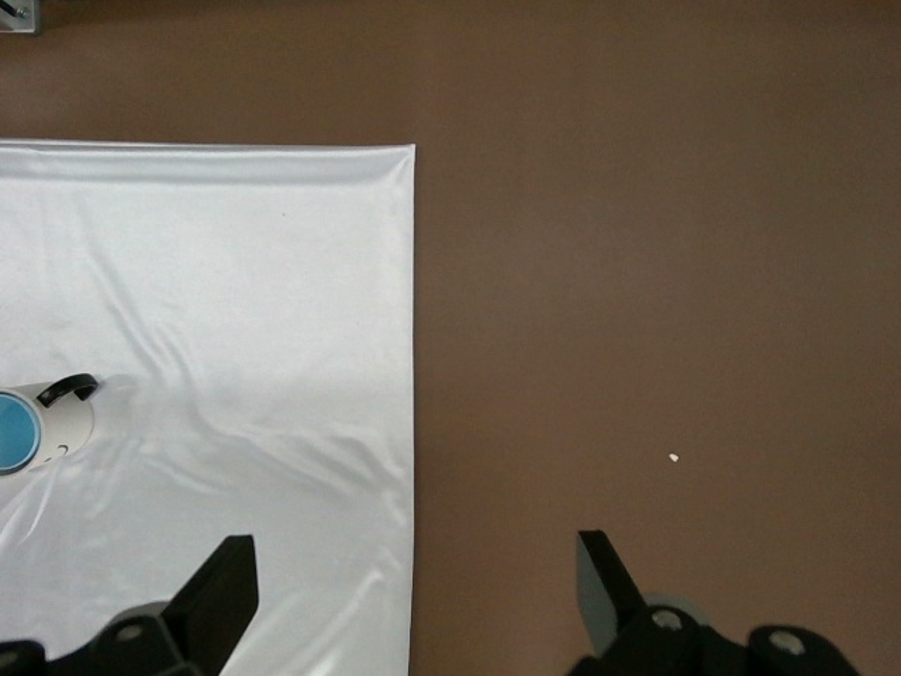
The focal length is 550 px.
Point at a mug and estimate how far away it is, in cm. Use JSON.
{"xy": [45, 416], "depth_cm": 55.4}
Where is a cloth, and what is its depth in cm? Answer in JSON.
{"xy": [227, 282], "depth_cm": 62.2}
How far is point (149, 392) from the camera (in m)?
0.629
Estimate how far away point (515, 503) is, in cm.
63.5
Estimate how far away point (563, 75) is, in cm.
61.1
